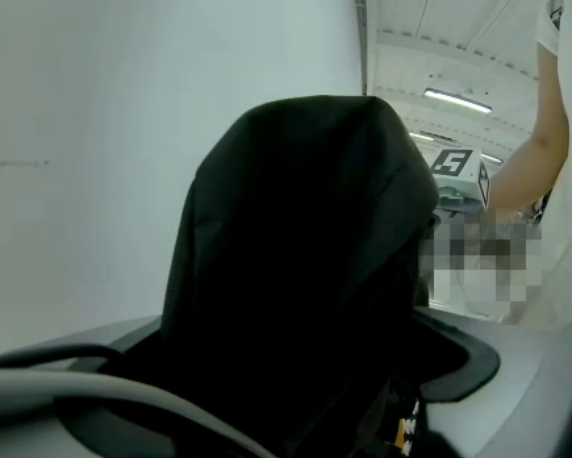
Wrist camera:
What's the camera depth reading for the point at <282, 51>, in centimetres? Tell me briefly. 46 centimeters from the camera.
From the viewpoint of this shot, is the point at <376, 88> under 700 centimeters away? Yep
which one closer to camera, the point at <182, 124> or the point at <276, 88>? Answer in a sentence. The point at <182, 124> is closer to the camera.
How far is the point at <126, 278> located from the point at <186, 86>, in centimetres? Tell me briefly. Around 30 centimeters.
